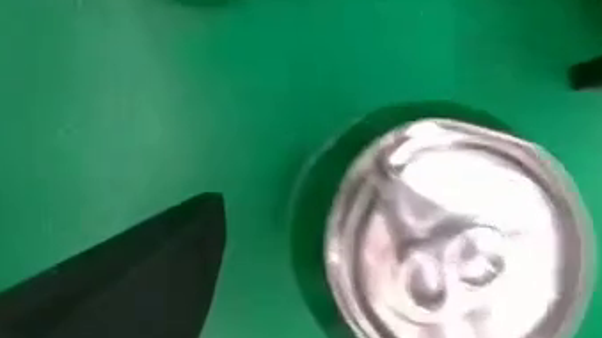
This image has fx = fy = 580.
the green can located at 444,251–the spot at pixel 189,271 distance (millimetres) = 46
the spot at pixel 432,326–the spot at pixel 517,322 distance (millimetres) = 18
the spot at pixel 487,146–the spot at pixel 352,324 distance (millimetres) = 43
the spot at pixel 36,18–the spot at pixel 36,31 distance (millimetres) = 5
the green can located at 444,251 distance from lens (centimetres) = 10.9
